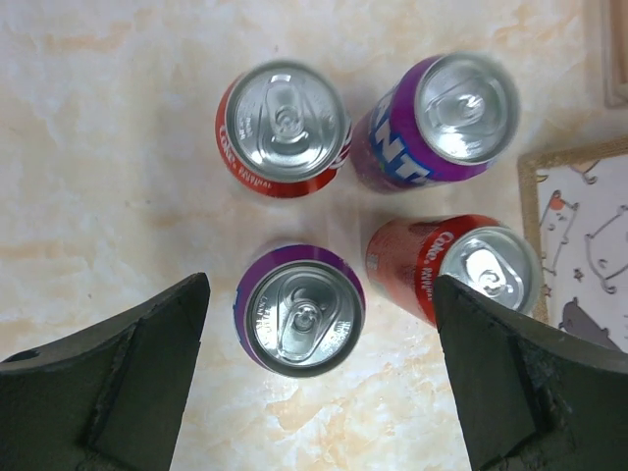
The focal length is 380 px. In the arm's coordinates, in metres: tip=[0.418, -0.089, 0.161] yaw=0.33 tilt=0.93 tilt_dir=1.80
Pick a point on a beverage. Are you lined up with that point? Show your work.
Beverage: at (299, 304)
Spot straight below the gripper: (314, 281)
Offset right in the image ~ -0.007 m
Offset up in the image ~ -0.010 m
Image right, in the arm's axes = (cos(yaw), sin(yaw)) = (cos(0.33), sin(0.33)) = (0.946, 0.324)
Image up, in the arm's axes = (-sin(yaw), cos(yaw)) = (-0.324, 0.946)
Move = offset right * image right + offset up * image up = -0.007 * (0.946, 0.324) + (-0.010) * (-0.324, 0.946) = (-0.003, -0.012) m
Target = tip + move = (0.418, -0.089) + (-0.003, -0.012) = (0.415, -0.101) m
Length of the move = sqrt((-0.003)**2 + (-0.012)**2) = 0.012 m
Lined up (within 0.02 m)? 0.012 < 0.02, so yes
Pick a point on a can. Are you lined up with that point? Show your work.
Can: at (445, 122)
Spot straight below the gripper: (314, 281)
Offset right in the image ~ 0.063 m
Offset up in the image ~ 0.075 m
Image right, in the arm's axes = (cos(yaw), sin(yaw)) = (cos(0.33), sin(0.33)) = (0.946, 0.324)
Image up, in the arm's axes = (-sin(yaw), cos(yaw)) = (-0.324, 0.946)
Move = offset right * image right + offset up * image up = 0.063 * (0.946, 0.324) + 0.075 * (-0.324, 0.946) = (0.035, 0.091) m
Target = tip + move = (0.418, -0.089) + (0.035, 0.091) = (0.453, 0.002) m
Length of the move = sqrt(0.035**2 + 0.091**2) = 0.097 m
Lined up (within 0.02 m)? 0.097 >= 0.02, so no
